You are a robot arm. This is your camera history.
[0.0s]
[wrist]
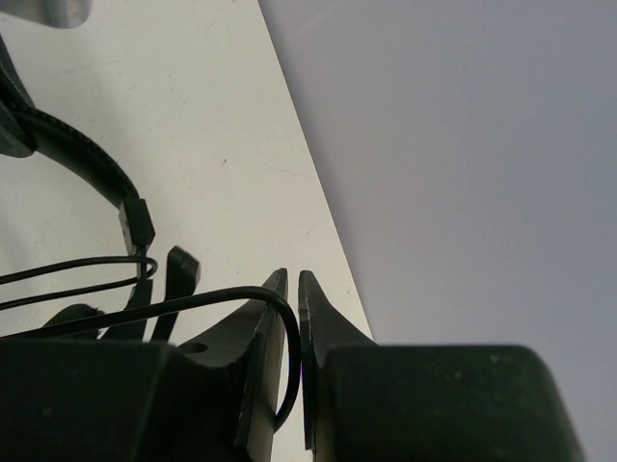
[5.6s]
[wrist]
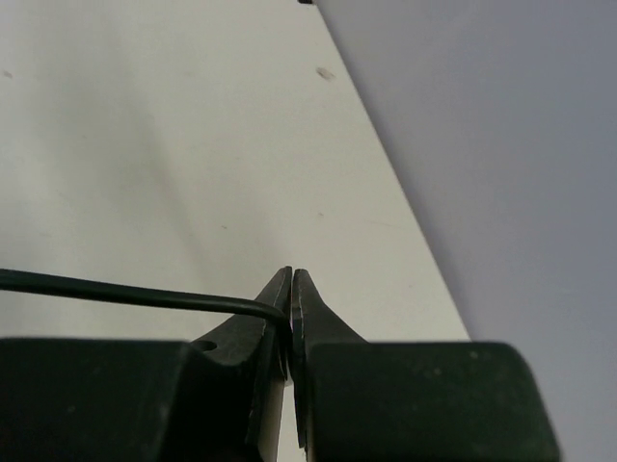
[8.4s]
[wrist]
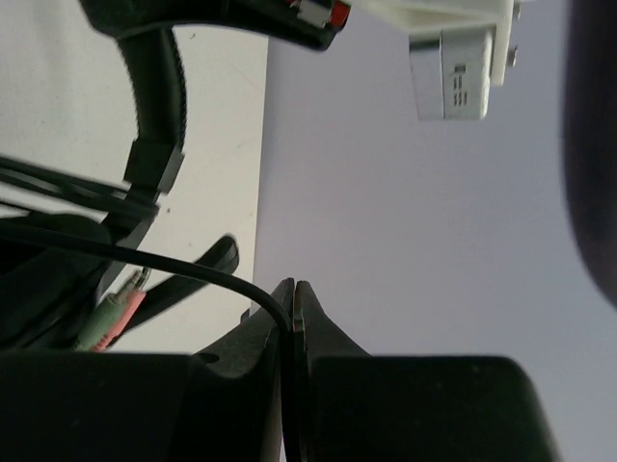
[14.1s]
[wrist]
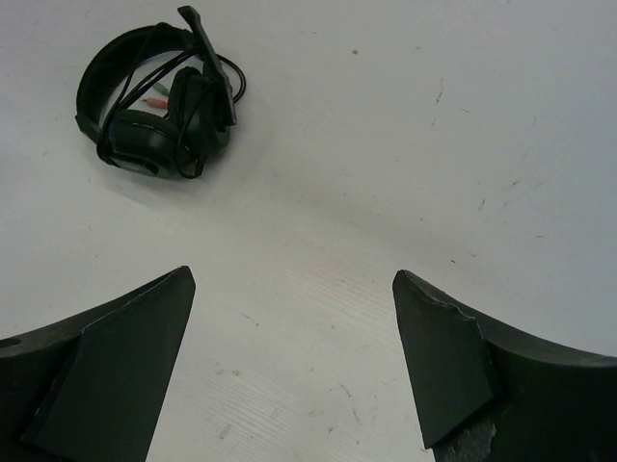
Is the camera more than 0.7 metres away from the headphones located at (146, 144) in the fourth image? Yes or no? No.
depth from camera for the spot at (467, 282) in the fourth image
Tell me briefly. About 0.366 metres from the camera.
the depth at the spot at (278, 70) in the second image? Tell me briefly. Close to 0.600 metres.
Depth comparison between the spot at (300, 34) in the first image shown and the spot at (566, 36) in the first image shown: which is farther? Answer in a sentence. The spot at (300, 34) in the first image shown is further.
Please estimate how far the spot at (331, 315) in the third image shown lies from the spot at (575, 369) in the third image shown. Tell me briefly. approx 0.398 metres
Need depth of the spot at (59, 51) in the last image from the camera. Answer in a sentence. It's roughly 0.465 metres from the lens.
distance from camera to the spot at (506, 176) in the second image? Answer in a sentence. That's 0.489 metres.
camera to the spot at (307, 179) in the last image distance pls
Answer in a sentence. The spot at (307, 179) in the last image sits about 0.403 metres away.
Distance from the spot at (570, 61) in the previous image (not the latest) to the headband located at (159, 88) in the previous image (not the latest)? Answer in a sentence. That's roughly 0.486 metres.
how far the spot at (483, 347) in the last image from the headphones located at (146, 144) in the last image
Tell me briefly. ~0.345 metres
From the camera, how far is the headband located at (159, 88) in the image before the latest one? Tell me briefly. Close to 0.186 metres.
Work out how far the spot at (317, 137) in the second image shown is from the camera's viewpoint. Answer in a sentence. The depth is 0.586 metres.
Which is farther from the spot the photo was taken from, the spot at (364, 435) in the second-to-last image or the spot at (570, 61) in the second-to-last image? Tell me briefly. Probably the spot at (570, 61) in the second-to-last image.
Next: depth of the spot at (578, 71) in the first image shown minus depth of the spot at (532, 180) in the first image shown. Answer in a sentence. My estimate is -0.061 metres.
